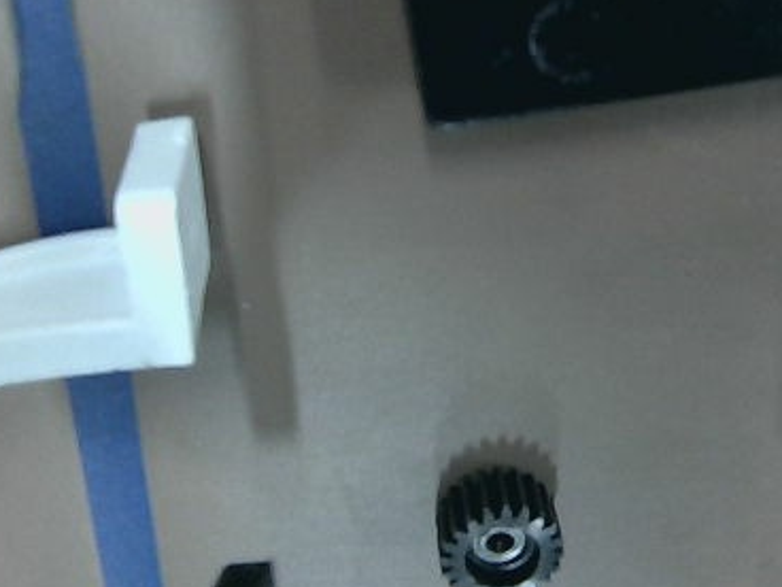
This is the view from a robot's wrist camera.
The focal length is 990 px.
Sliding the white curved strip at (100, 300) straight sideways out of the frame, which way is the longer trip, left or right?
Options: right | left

right

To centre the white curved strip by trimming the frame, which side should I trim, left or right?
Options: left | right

right

